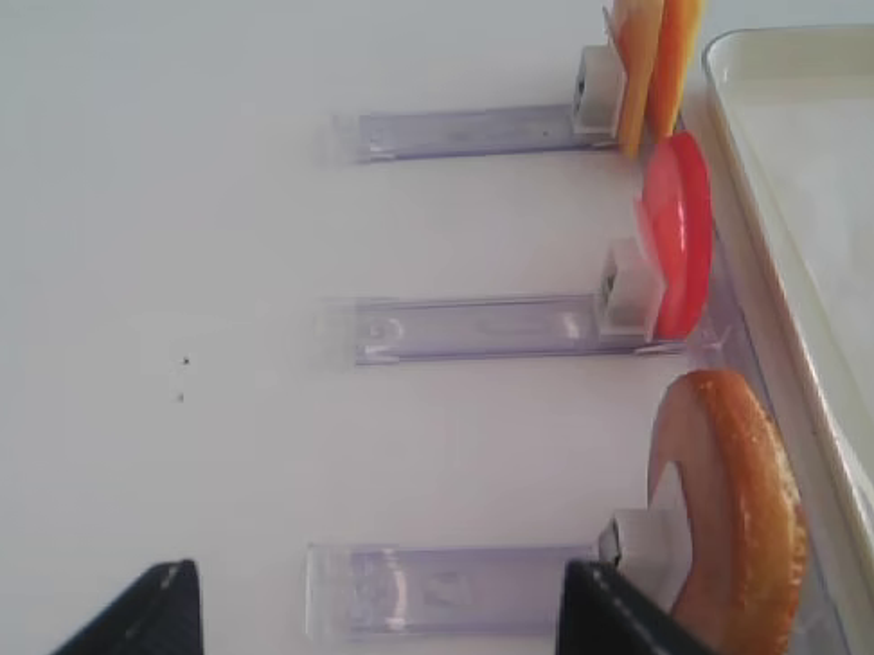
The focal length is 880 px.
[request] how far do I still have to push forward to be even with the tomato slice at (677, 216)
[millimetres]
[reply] 233
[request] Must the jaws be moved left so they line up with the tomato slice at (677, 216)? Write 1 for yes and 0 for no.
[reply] 0
